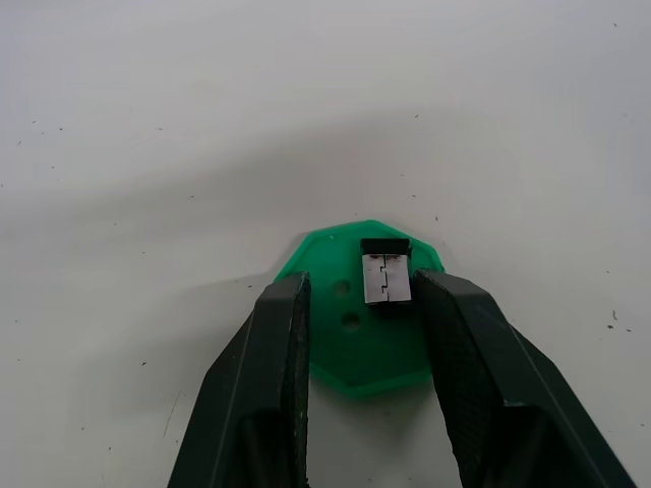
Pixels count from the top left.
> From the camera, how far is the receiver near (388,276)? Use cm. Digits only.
10.5
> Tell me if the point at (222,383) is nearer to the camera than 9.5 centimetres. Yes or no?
Yes
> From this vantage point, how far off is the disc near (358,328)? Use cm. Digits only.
10.3
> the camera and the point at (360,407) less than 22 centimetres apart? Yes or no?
Yes
